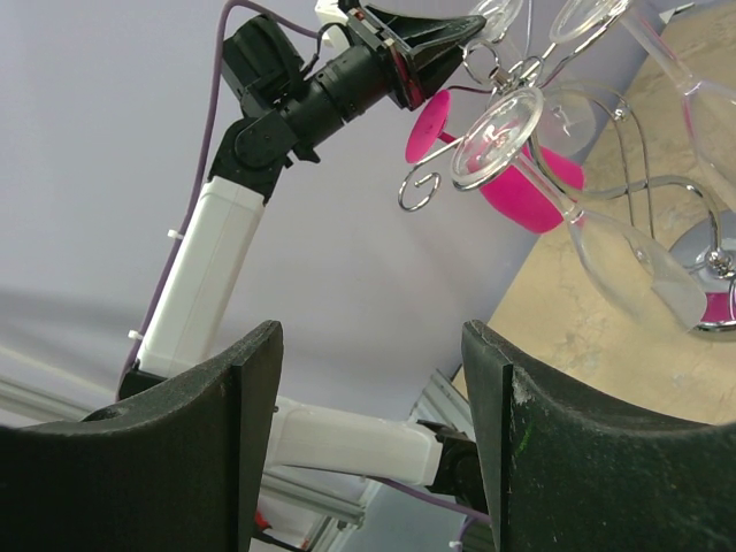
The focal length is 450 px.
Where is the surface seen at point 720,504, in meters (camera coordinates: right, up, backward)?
(0.033, -0.021, -0.043)

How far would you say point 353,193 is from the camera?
72.6 cm

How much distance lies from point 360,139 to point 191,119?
251mm

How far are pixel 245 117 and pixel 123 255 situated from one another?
0.40m

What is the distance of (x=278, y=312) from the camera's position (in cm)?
75.5

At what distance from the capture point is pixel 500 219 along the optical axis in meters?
0.79

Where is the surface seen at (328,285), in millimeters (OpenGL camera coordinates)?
(-79, -6, -759)

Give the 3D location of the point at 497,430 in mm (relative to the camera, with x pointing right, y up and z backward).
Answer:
(29, -35, -107)

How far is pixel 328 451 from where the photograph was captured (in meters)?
0.45

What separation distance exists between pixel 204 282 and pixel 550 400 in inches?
14.33

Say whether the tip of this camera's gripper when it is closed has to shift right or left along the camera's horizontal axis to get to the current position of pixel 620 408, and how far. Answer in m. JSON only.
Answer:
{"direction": "right", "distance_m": 0.043}

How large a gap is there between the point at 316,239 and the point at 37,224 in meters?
0.41

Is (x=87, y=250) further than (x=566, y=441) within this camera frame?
Yes

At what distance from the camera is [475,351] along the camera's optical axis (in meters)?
0.13

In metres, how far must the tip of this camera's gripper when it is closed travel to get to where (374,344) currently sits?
0.66

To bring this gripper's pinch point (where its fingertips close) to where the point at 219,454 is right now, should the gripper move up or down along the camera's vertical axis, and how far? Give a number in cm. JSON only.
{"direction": "down", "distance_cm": 1.8}

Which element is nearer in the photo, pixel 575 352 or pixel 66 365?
pixel 575 352

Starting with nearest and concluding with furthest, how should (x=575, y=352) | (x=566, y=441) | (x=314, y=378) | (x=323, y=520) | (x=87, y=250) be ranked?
(x=566, y=441), (x=575, y=352), (x=87, y=250), (x=314, y=378), (x=323, y=520)

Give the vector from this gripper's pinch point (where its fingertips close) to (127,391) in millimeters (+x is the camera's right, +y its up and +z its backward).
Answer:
(-200, -73, -213)

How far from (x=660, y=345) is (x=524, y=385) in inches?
19.38

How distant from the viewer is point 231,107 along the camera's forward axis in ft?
2.15

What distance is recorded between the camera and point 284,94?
0.41 m

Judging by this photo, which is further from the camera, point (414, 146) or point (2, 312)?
point (2, 312)

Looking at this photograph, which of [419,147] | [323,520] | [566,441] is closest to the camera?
[566,441]

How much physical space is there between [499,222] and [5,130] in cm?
75.6

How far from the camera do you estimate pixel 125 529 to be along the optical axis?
0.201ft

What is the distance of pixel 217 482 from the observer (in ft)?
0.29
